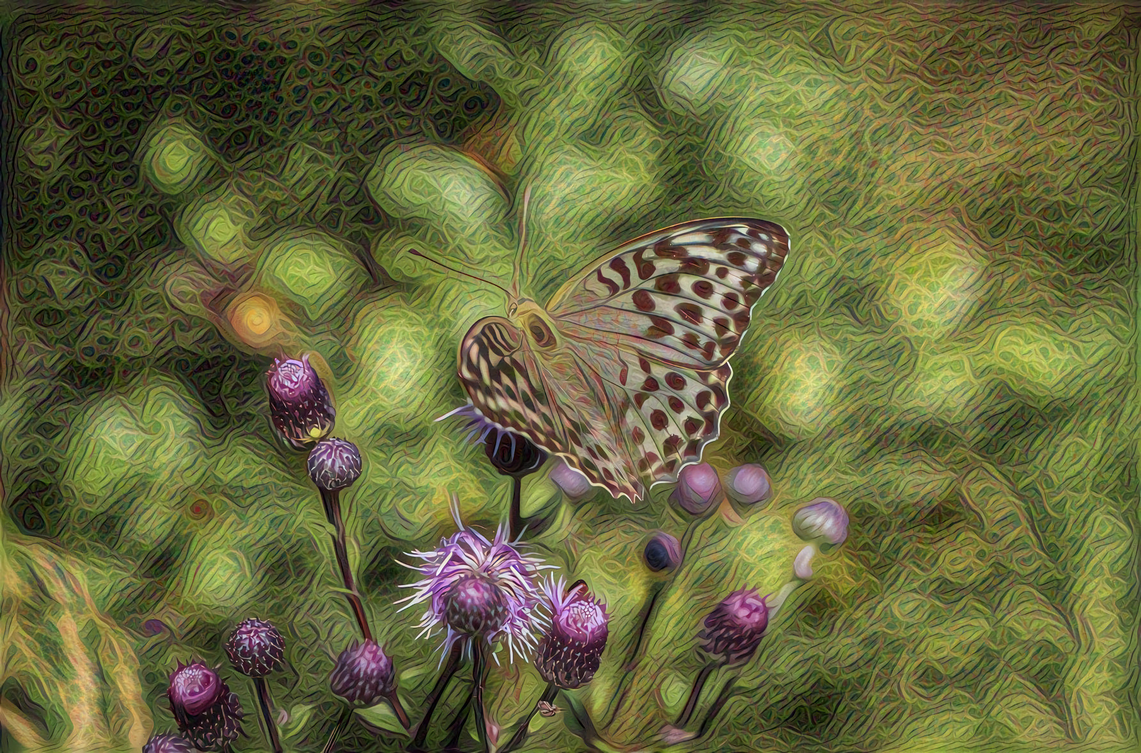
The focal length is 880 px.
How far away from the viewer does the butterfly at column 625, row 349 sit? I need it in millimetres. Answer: 122 mm.
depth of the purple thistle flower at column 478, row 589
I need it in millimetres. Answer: 118 mm.
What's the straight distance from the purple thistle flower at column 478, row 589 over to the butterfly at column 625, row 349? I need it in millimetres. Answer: 38 mm.
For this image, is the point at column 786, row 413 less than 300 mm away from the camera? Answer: Yes.
